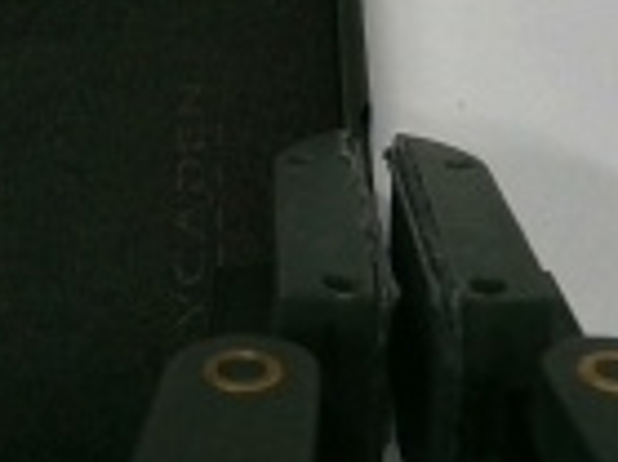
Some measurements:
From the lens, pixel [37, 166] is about 11 cm away.
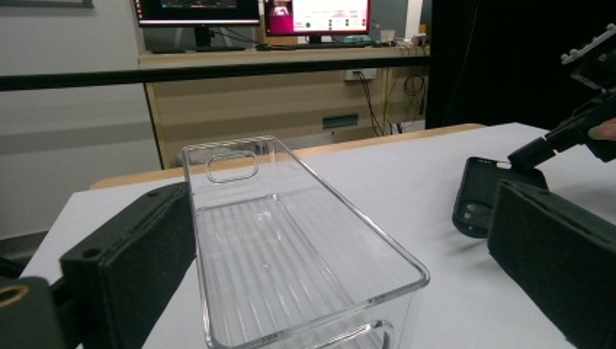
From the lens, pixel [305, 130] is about 164 cm away.
